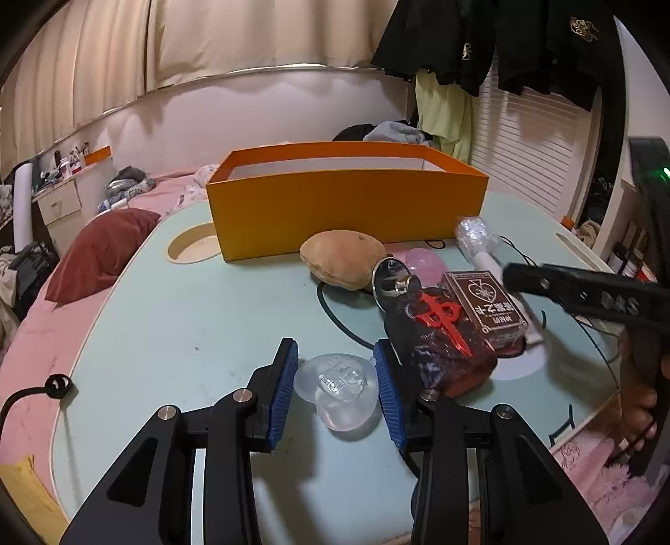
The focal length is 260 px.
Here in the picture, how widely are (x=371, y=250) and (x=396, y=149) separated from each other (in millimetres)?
198

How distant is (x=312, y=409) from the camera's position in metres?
0.11

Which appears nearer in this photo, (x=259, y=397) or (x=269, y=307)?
(x=259, y=397)

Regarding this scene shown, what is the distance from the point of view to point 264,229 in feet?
0.63

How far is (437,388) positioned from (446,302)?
50mm

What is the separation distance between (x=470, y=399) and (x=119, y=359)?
210 mm

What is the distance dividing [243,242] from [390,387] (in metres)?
0.16

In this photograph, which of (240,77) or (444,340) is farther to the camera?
(240,77)

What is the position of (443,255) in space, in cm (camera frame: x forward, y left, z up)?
(20.8, -9.5, 2.2)

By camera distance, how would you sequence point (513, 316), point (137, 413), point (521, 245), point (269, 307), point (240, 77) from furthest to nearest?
1. point (240, 77)
2. point (521, 245)
3. point (269, 307)
4. point (513, 316)
5. point (137, 413)

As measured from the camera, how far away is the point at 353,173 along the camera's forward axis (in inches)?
6.83

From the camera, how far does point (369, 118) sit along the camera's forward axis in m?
1.33

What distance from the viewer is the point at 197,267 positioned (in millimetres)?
195

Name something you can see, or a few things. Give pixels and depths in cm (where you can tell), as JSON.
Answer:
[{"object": "black cable", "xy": [33, 390]}, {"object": "brown plush", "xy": [344, 258], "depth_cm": 15.4}, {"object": "metal lid", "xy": [392, 279], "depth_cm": 14.6}, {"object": "orange box", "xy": [348, 197], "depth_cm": 18.5}, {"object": "pink ball", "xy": [421, 260], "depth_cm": 18.0}, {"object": "red pillow", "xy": [101, 247]}]

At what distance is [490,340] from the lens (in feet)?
0.38

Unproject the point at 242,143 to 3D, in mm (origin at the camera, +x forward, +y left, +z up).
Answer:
(1266, 520, 793)

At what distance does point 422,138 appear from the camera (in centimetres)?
114.1

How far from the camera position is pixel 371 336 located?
144 mm
